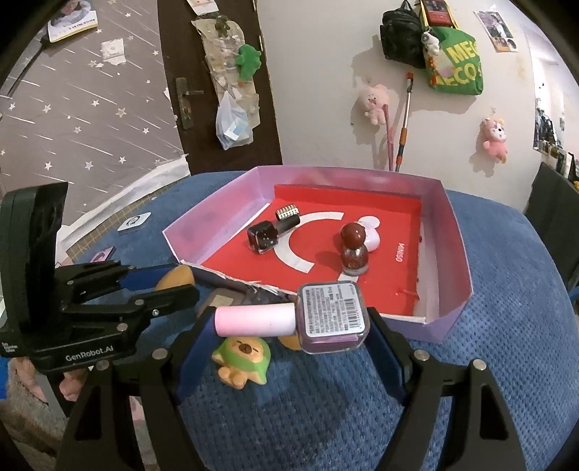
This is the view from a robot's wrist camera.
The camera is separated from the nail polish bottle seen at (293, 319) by 10.3 cm.
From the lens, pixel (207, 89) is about 82.0 cm away.
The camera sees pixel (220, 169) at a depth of 105.7 cm.
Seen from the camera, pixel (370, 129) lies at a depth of 114.1 cm.
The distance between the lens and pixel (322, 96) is 113.5 cm.
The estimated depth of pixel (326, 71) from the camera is 100.3 cm.
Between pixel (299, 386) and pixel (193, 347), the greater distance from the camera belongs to pixel (299, 386).
